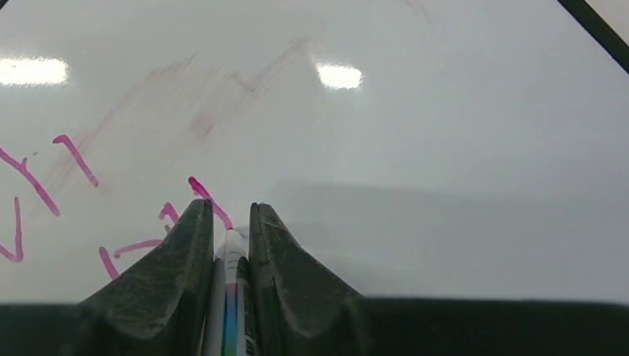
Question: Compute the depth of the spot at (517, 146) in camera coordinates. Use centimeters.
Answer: around 18.3 cm

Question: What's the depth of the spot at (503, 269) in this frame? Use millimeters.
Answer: around 191 mm

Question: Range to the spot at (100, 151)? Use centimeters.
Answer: around 17.6 cm

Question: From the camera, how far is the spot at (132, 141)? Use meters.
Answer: around 0.176 m

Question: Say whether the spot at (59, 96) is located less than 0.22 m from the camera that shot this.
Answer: yes

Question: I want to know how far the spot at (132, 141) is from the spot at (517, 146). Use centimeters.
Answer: around 12.8 cm

